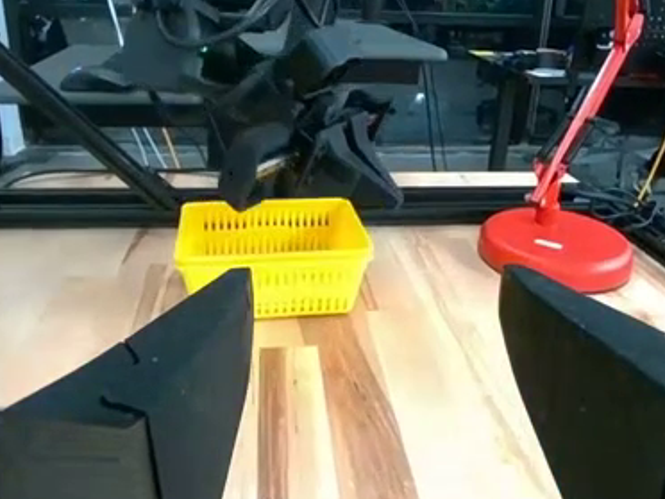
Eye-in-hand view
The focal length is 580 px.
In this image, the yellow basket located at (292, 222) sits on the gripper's left.
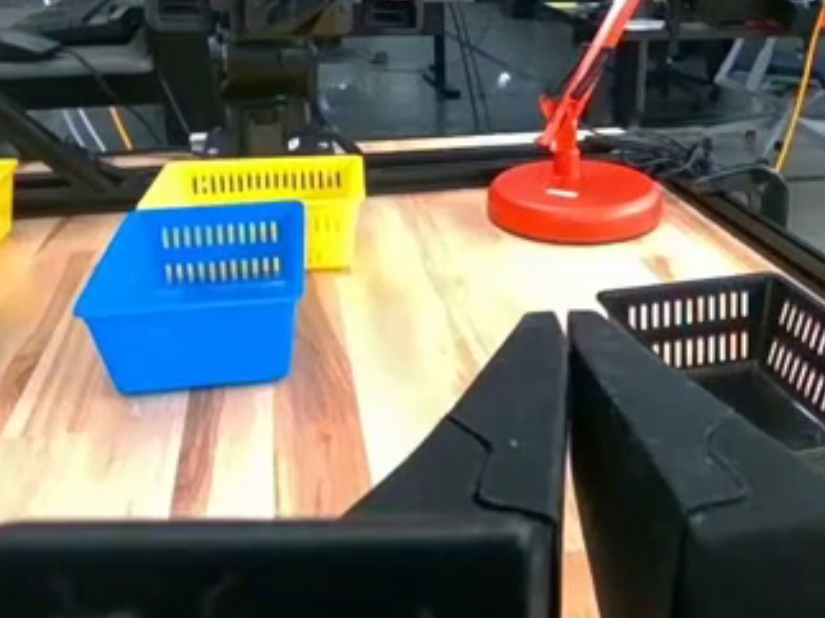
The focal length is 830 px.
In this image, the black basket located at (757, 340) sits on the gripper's right.
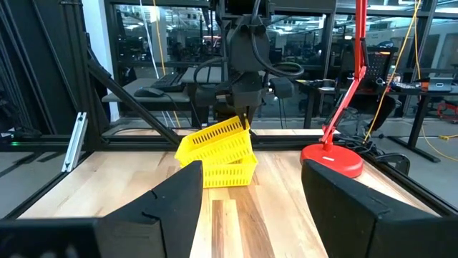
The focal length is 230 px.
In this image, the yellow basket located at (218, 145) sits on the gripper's left.
